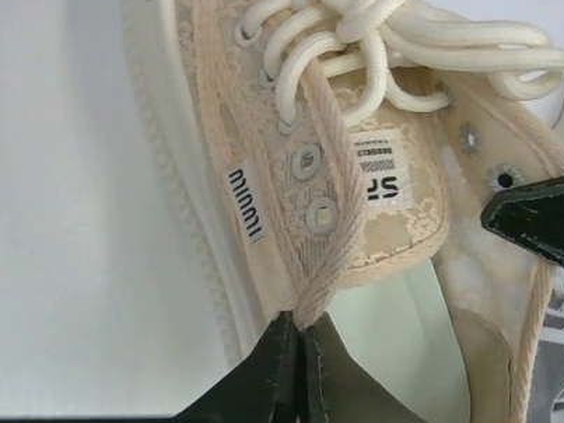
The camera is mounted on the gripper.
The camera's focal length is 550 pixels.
So how far away from us is the surface at (174,237) in this picture? 283 millimeters
Find the difference in distance from the camera, the surface at (189,301) versus the surface at (325,63). 128 millimeters
Give the depth of the surface at (501,307) relative to the camera. 170 millimeters
Depth reading at the surface at (230,44)? 168 millimeters
What is the depth value of the surface at (279,11)? 160 millimeters
